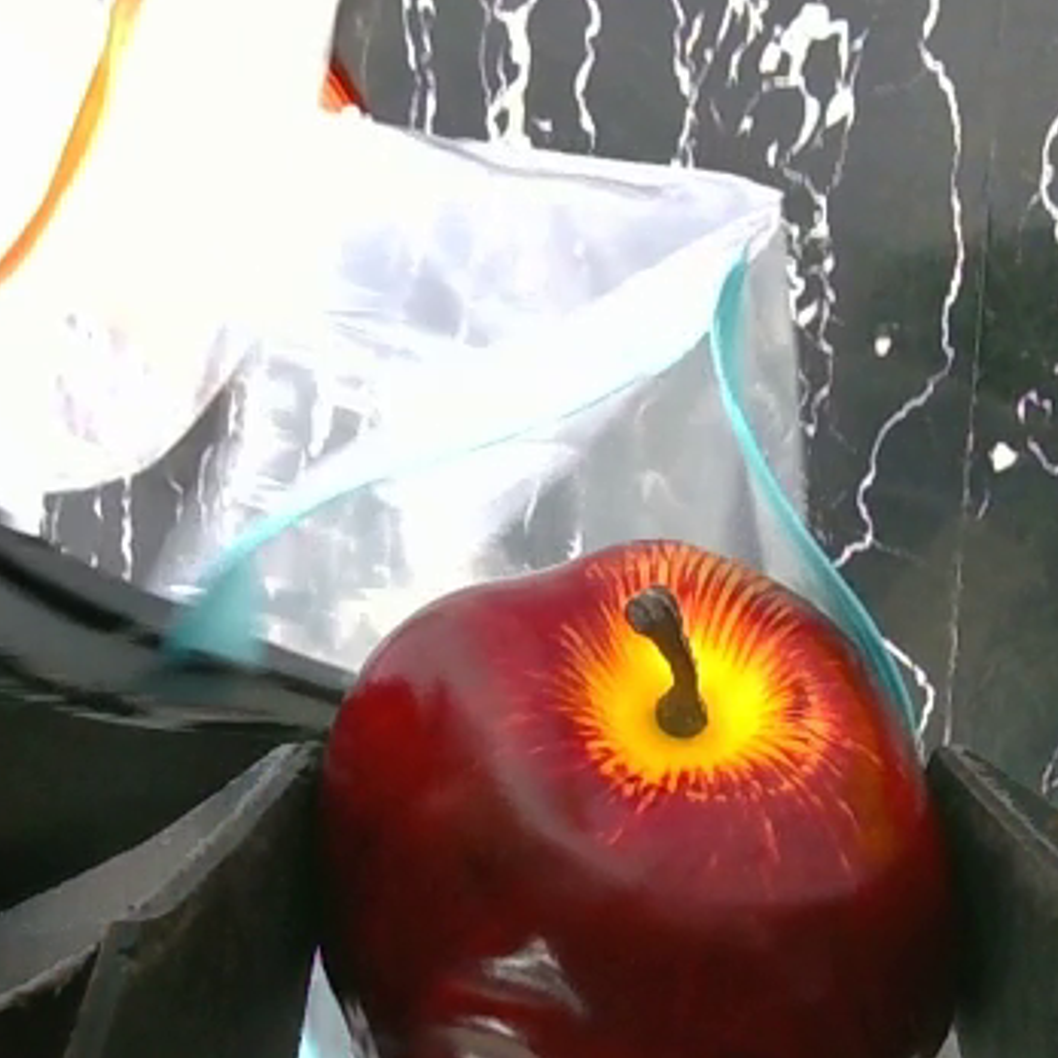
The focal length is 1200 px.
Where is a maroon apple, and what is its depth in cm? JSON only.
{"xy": [638, 961], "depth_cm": 10.7}
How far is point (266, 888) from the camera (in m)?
0.118
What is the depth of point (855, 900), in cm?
11.3
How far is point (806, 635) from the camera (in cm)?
13.6
